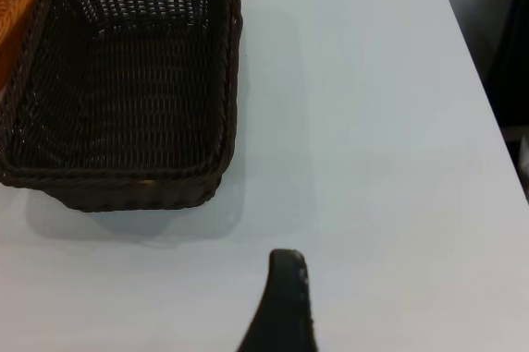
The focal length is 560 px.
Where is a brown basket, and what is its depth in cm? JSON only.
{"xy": [116, 115], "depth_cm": 59.9}
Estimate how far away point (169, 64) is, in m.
0.64
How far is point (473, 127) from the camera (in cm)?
58.1
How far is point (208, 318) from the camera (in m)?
0.48
